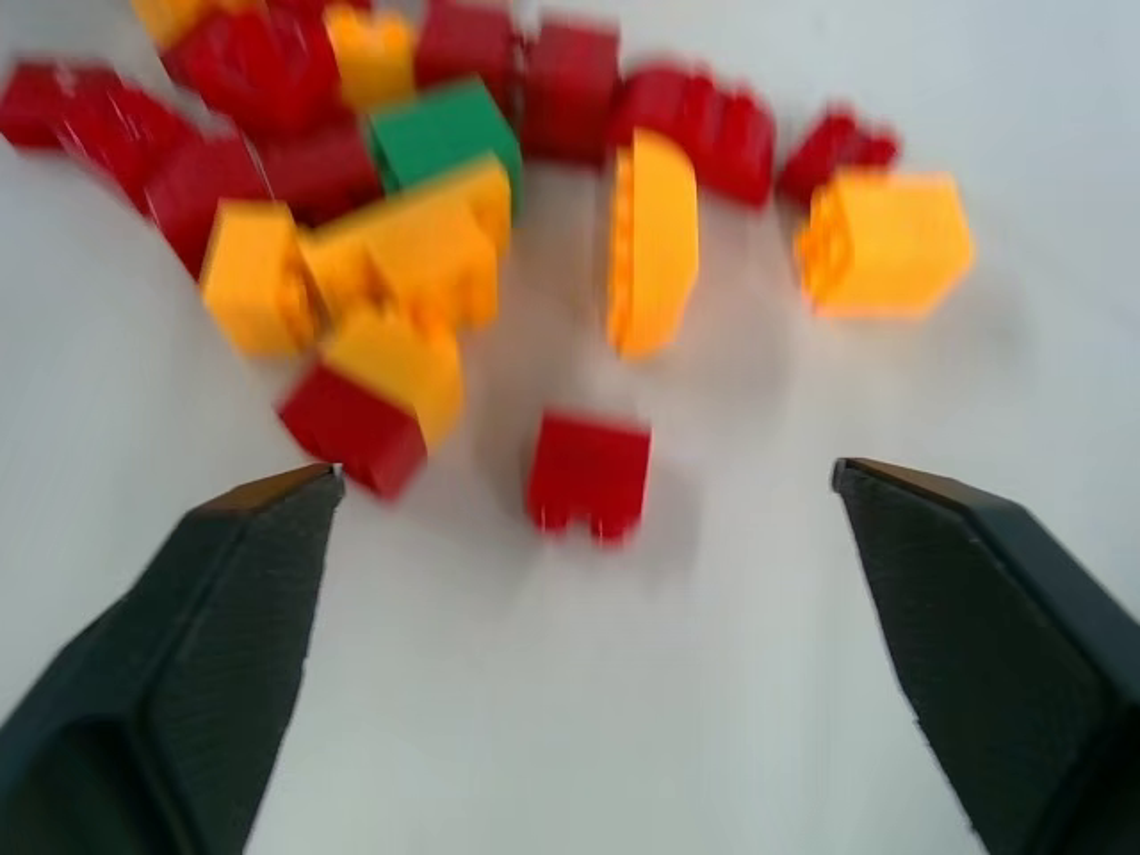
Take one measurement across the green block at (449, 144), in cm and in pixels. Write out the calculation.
Actual span ~ 4.1 cm
Endpoints: (369, 144), (517, 144)
Span in pixels = 517 - 369 = 148 px
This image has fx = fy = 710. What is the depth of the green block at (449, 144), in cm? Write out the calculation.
Depth = focal length * actual span / span in pixels = 710 * 4.1 / 148 = 19.7 cm
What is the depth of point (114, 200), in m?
0.21
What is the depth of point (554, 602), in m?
0.17
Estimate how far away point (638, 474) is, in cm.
17.0
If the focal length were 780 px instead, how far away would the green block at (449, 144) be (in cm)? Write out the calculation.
Depth = focal length * actual span / span in pixels = 780 * 4.1 / 148 = 21.6 cm
